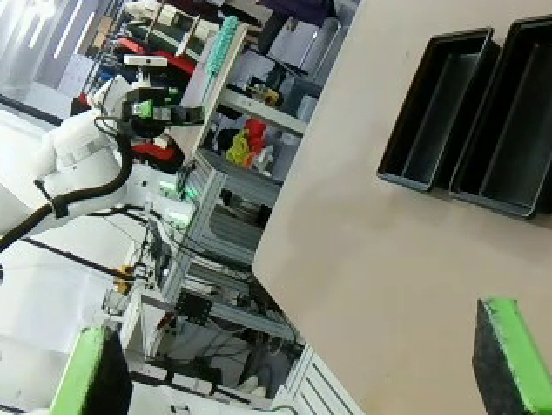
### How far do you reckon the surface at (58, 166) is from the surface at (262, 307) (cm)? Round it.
212cm

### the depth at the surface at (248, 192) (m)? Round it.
2.68m

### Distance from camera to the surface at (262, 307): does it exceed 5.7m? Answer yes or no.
No

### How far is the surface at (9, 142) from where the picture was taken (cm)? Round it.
406cm

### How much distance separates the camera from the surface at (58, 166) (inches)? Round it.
39in

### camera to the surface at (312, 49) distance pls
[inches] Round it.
191in

